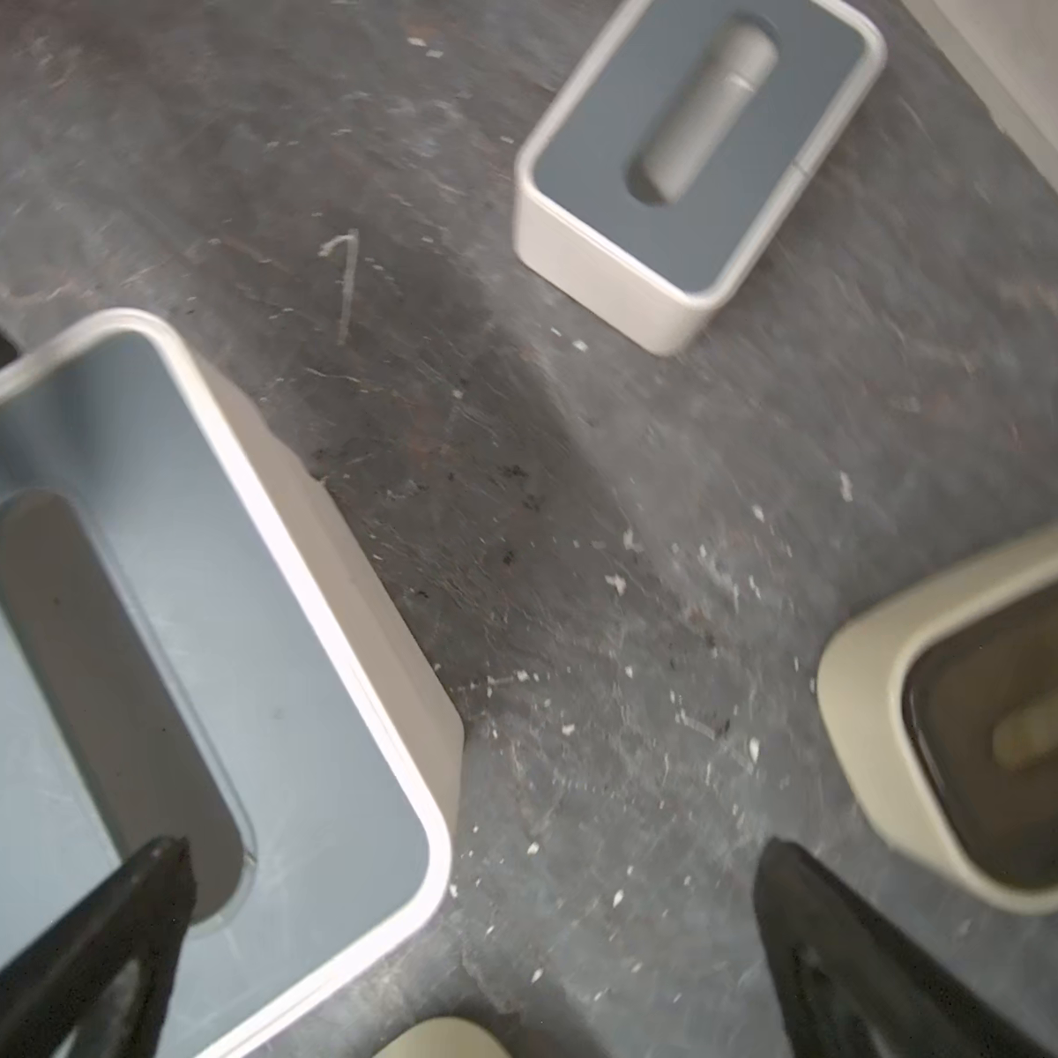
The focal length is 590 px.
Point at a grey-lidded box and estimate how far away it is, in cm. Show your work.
Pixel: (675, 148)
Endpoints: (579, 65), (791, 206)
Span in the image = √((791 − 579)² + (206 − 65)²) = 255 px
Actual span ≈ 13.0 cm
Distance = focal length × actual span ÷ span in the image = 590 × 13.0 ÷ 255 = 30.1 cm
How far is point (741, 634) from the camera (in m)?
0.332
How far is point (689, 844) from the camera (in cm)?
32.0
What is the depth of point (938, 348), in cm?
35.0
